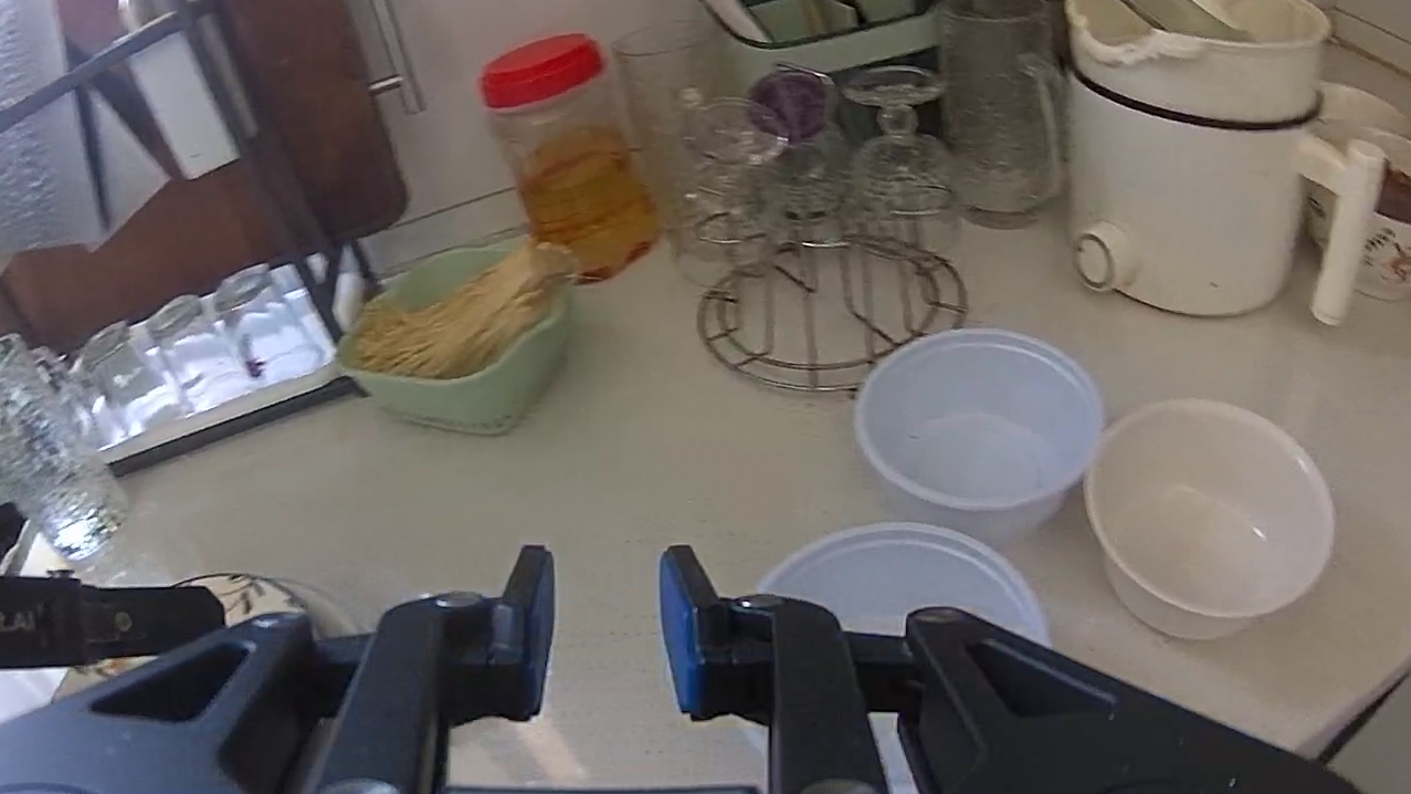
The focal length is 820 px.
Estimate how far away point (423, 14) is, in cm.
57.8
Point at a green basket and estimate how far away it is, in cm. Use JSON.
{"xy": [486, 400], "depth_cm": 46.1}
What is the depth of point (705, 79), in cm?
53.6
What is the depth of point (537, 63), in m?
0.537
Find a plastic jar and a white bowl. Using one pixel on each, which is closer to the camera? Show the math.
Plastic jar: at (547, 91), depth ≈ 53.9 cm
White bowl: at (1210, 511), depth ≈ 29.5 cm
Comparison: 29.5 < 53.9
Answer: white bowl
